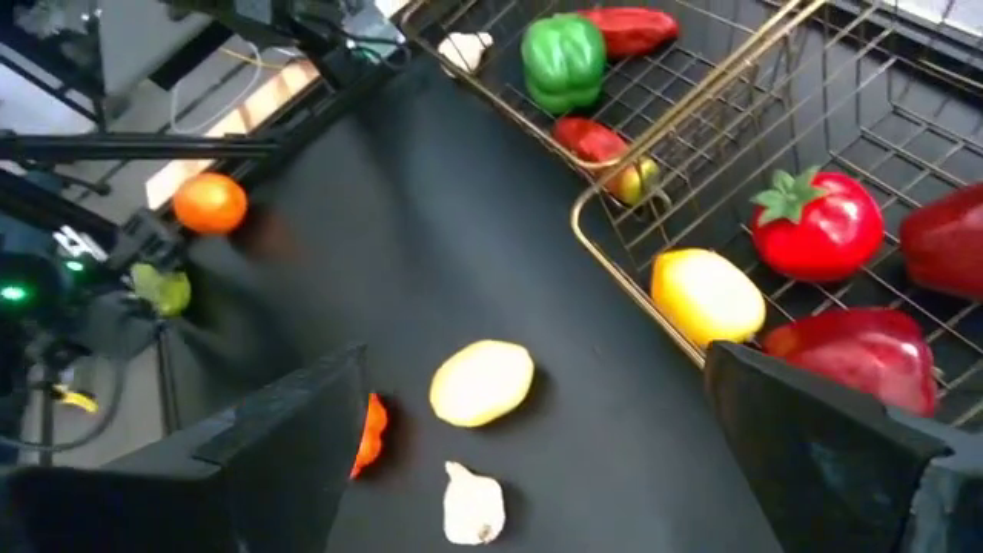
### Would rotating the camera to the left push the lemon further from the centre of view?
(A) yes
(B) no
(A) yes

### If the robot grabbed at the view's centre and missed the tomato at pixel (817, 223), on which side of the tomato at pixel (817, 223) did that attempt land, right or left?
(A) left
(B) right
(A) left

